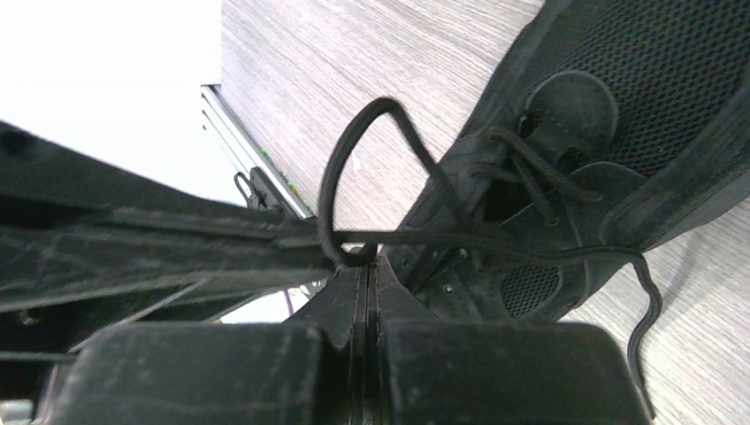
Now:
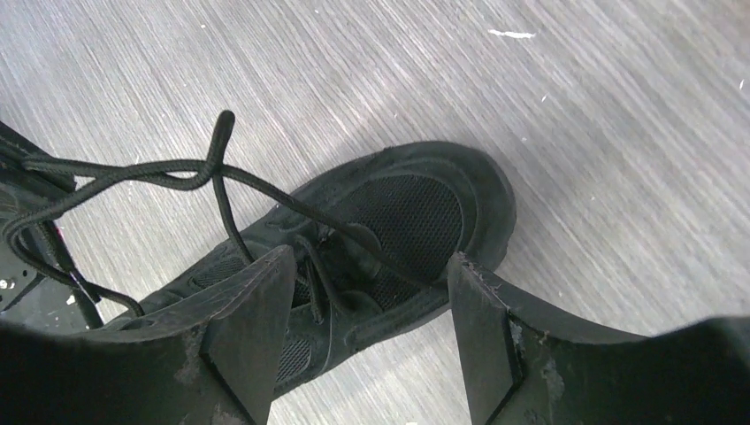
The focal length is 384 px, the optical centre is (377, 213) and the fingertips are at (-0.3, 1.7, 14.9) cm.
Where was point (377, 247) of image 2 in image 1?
[600, 90]
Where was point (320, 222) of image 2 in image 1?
[513, 98]
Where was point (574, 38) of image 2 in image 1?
out of view
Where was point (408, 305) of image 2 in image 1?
[694, 154]
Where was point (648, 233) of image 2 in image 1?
out of view
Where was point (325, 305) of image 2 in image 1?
[554, 197]
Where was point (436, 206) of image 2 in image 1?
out of view
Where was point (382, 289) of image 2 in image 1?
[633, 145]
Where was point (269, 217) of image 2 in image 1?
[462, 132]
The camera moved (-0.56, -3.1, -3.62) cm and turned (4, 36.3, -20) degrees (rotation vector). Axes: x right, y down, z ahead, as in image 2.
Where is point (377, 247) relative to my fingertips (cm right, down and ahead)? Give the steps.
Match in image 1: (600, 90)
Lens distortion: small
With the camera's turn undone = (600, 90) rotated by (-4, -36.3, 20) degrees = (358, 166)
Shift in y = 166 - 247 = -81 px
Pixels from centre = 166 - 213 = -47 px
Depth = (focal length × move down - pixels from centre × move ahead) / shift = (384 × (-3.1) - (-47) × (-3.62)) / (-81) = (-1190.4 - 170.14) / (-81) = -1360.54 / (-81) = 16.8 cm
Right of the camera = (x - centre x) × depth / focal length = (377 - 377) × 16.8 / 384 = 0.0 cm
Down from the camera = (y - centre y) × depth / focal length = (247 - 213) × 16.8 / 384 = 1.5 cm
Offset = (right, down, depth) - fingertips = (0.0, 1.5, 16.8) - (-0.3, 1.7, 14.9) = (0.3, -0.2, 1.9) cm
Is that point where the fingertips would close? maybe
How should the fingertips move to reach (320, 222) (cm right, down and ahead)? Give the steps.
Match in image 1: (513, 98)
Lens distortion: small
With the camera's turn undone = (513, 98) rotated by (-4, -36.3, 20) degrees = (291, 139)
Shift in y = 139 - 222 = -83 px
Pixels from centre = 139 - 213 = -74 px
Depth = (focal length × move down - pixels from centre × move ahead) / shift = (384 × (-3.1) - (-74) × (-3.62)) / (-83) = (-1190.4 - 267.88) / (-83) = -1458.28 / (-83) = 17.6 cm
Right of the camera = (x - centre x) × depth / focal length = (320 - 377) × 17.6 / 384 = -2.6 cm
Down from the camera = (y - centre y) × depth / focal length = (222 - 213) × 17.6 / 384 = 0.4 cm
Offset = (right, down, depth) - fingertips = (-2.6, 0.4, 17.6) - (-0.3, 1.7, 14.9) = (-2.3, -1.3, 2.7) cm
Is that point where the fingertips would close? no
